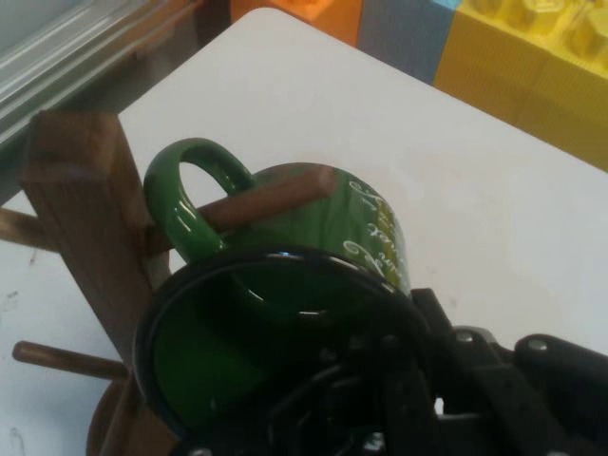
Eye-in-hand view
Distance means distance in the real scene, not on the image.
Measured point to point, pixel 128,68 and pixel 38,306 are 47.4 centimeters apart.
The camera is separated from pixel 128,68 by 83.1 centimeters.
In terms of distance to the camera, between pixel 379,81 and pixel 146,62 the larger belongs to pixel 146,62.
The additional distance from the camera to pixel 141,47, beyond pixel 396,122, is 23.9 centimeters.
